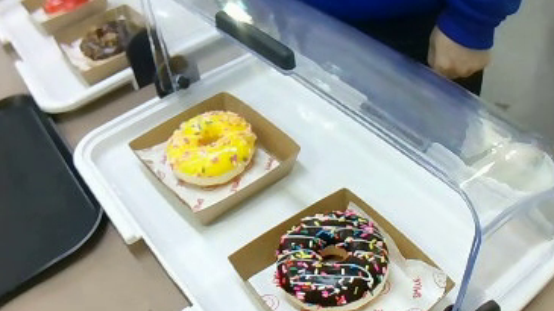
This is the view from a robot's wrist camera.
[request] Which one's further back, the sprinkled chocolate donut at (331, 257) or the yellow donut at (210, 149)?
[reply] the yellow donut
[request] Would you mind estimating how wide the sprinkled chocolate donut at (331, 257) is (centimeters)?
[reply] 8.9 centimeters
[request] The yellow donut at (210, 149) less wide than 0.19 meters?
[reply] yes
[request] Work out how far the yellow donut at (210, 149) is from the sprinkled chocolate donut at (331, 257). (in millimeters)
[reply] 184 millimeters
